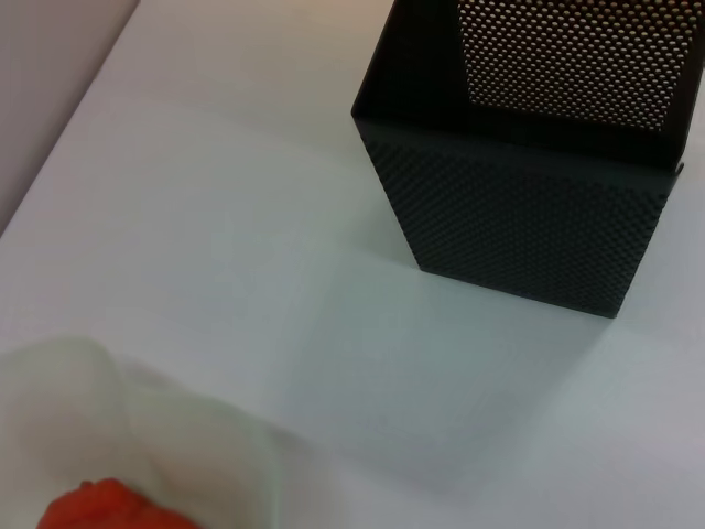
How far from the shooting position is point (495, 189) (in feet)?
0.540

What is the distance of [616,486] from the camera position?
0.695ft

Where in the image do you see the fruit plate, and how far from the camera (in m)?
(176, 441), 0.246 m

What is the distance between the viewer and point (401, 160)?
168 millimetres

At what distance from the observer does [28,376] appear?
24.5 cm

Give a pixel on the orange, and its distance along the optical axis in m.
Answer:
(106, 508), 0.228 m

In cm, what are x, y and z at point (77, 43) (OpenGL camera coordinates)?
(-12.7, 10.7, -32.3)

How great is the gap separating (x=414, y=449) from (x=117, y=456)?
0.352 ft

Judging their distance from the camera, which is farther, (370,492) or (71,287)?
(71,287)

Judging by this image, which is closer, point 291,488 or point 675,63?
point 675,63

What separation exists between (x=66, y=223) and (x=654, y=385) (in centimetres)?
25.1

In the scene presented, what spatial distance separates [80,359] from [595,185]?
0.183m

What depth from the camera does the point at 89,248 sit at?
0.983ft

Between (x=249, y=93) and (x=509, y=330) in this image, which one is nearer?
(x=509, y=330)

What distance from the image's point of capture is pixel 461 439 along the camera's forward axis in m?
0.229

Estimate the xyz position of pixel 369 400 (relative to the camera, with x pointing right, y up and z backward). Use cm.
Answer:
(0.9, -4.8, -24.2)

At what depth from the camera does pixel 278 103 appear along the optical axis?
29.9cm

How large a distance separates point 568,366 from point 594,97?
0.093 meters

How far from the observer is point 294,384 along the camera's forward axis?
25.2 centimetres
